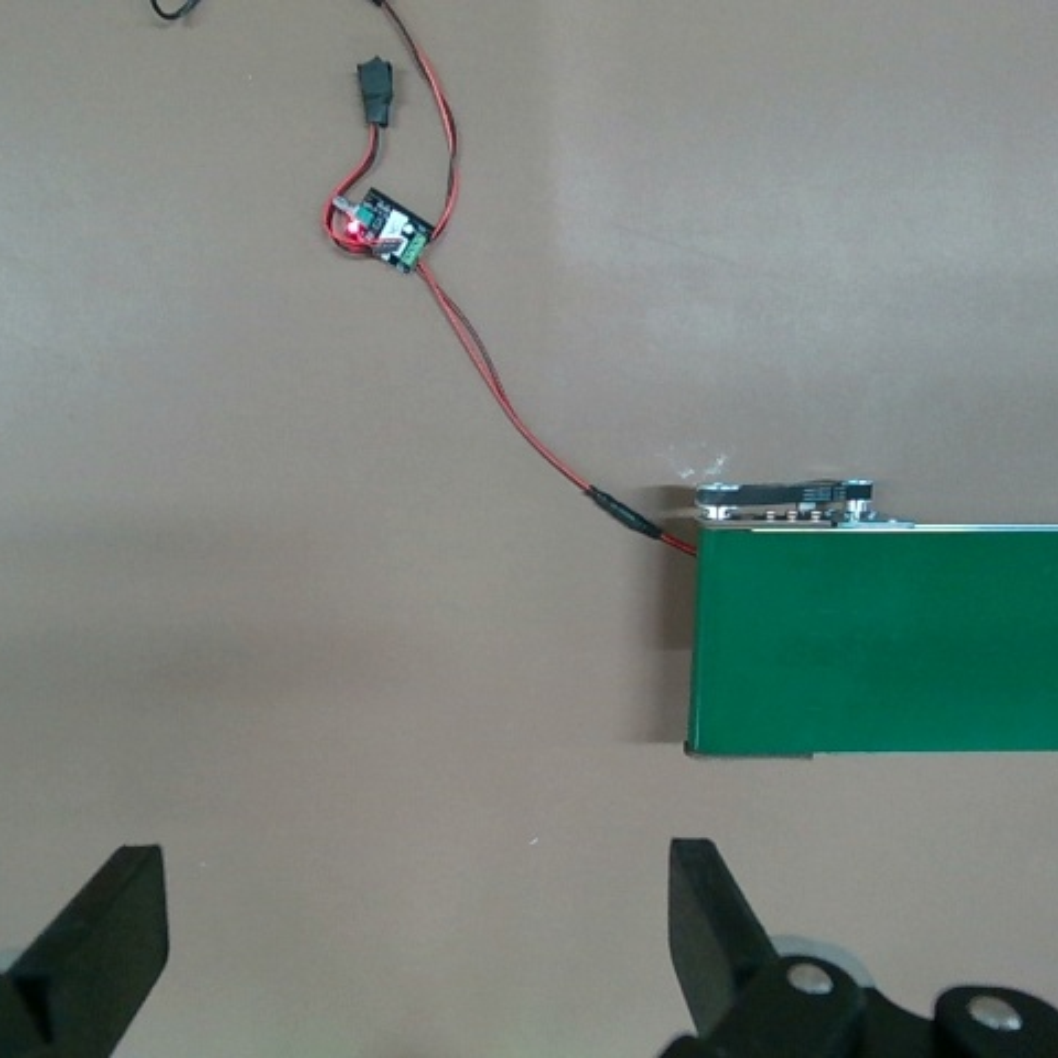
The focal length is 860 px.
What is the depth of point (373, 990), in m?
0.67
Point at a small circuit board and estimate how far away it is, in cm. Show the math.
Pixel: (397, 232)
Edges: (355, 209), (422, 251)
Span in the image = √((422 − 355)² + (251 − 209)²) = 79 px
Real span ≈ 5.1 cm
Distance = focal length × real span / span in the image = 860 × 5.1 / 79 = 55.5 cm
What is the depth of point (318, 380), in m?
0.58
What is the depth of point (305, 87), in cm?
54.5
